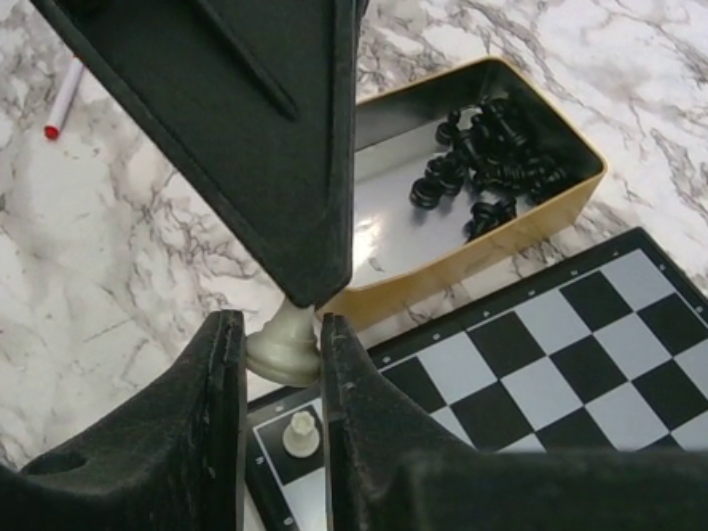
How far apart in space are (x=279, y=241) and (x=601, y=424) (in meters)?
0.287

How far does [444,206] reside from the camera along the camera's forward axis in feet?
1.486

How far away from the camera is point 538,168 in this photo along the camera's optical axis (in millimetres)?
460

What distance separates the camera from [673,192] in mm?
481

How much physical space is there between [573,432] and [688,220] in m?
0.189

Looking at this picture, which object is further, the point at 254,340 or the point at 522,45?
the point at 522,45

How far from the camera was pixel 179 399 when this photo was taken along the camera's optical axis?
95 millimetres

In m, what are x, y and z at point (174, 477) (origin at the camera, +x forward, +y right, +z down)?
(0.067, -0.018, 0.021)

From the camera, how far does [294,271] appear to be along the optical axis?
0.135 metres

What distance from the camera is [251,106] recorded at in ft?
0.435

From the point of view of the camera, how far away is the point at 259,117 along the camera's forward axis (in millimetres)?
133

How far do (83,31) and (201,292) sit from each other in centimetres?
28.8

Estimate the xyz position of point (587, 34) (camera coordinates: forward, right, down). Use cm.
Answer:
(56.4, 18.8, -18.7)

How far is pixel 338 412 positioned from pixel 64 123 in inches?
17.10

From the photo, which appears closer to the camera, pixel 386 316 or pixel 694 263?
pixel 386 316

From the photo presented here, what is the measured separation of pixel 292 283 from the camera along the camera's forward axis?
135 millimetres

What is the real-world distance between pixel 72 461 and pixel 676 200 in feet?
1.578

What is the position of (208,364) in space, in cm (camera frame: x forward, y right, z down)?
(11.0, -2.3, 1.6)

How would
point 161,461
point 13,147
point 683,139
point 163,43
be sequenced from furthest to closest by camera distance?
point 683,139 > point 13,147 > point 163,43 > point 161,461

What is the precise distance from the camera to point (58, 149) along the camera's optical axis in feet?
1.476

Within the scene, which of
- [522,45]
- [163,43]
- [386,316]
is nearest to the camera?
[163,43]

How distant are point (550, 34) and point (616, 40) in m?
0.053

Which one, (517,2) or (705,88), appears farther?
(517,2)
